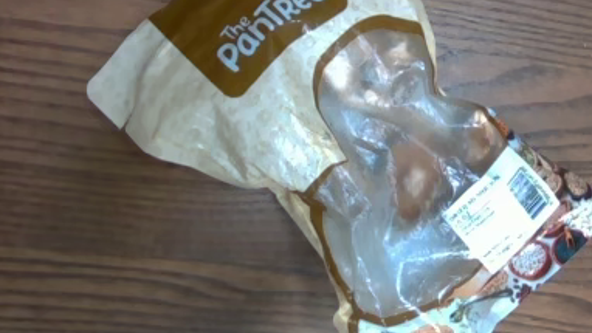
For the snack bag at x=264, y=85 versus the label at x=499, y=212, the deeper object is the label.
To grasp the label at x=499, y=212, the gripper must open about 4.7 centimeters.
The real-world distance between the snack bag at x=264, y=85 and the label at x=499, y=212 is approximately 11.9 centimeters.
